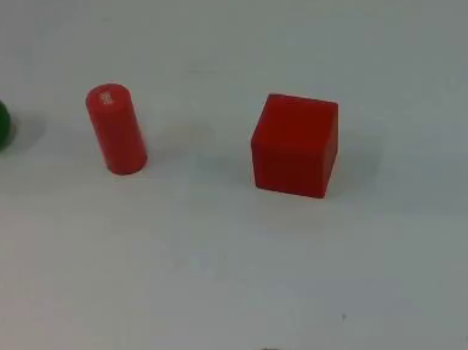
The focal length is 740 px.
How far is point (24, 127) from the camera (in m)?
0.556
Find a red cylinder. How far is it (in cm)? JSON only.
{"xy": [110, 108], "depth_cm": 48.0}
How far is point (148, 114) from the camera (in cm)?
56.4
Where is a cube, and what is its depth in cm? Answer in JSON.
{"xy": [296, 132], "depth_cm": 47.9}
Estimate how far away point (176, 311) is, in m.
0.449
